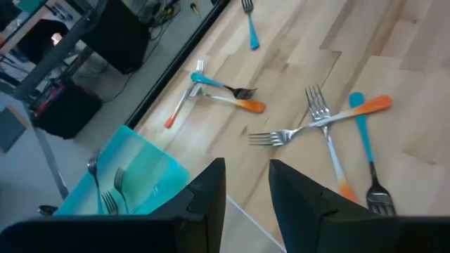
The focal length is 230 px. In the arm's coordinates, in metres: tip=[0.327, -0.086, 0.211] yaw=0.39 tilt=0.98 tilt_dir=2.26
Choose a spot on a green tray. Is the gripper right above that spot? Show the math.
Green tray: at (130, 175)
Going straight down, the gripper lands at: (307, 232)
Gap right in the image: about -0.334 m
Gap up in the image: about 0.129 m
Image right, in the arm's axes = (cos(yaw), sin(yaw)) = (cos(0.39), sin(0.39)) = (0.925, 0.380)
Image up, in the arm's axes = (-sin(yaw), cos(yaw)) = (-0.380, 0.925)
Move = gap right * image right + gap up * image up = -0.334 * (0.925, 0.380) + 0.129 * (-0.380, 0.925) = (-0.358, -0.008) m
New position = tip + move = (0.327, -0.086) + (-0.358, -0.008) = (-0.031, -0.094) m
Distance to move = sqrt((-0.358)^2 + (-0.008)^2) = 0.358 m
Lined up (within 0.02 m)? 0.358 >= 0.02, so no
